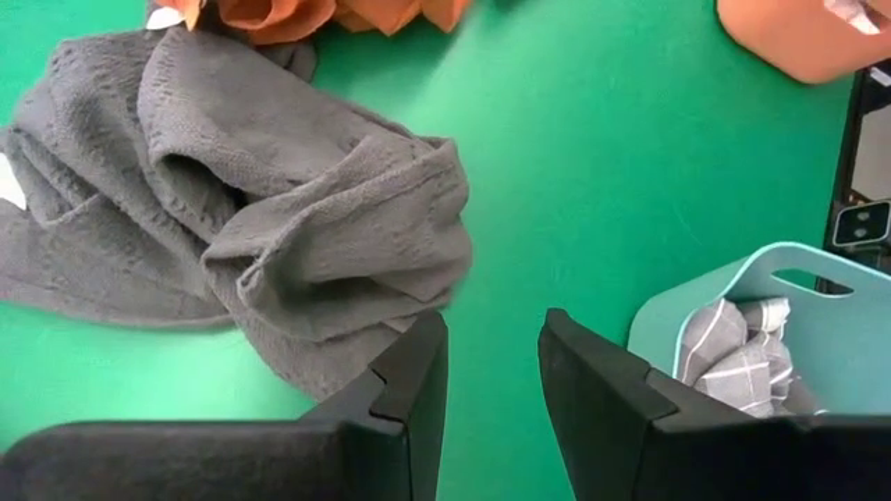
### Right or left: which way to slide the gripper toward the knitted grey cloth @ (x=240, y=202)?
Left.

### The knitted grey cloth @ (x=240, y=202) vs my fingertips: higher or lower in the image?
Higher.

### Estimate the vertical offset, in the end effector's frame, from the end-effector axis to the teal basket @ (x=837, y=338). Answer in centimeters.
Down 11.6 cm.

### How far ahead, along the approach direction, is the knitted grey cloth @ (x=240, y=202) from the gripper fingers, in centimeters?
About 16.3 cm.

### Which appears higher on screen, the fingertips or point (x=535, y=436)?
The fingertips.

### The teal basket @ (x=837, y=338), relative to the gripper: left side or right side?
Right.

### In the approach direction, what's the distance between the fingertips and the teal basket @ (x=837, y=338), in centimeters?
About 19.4 cm.

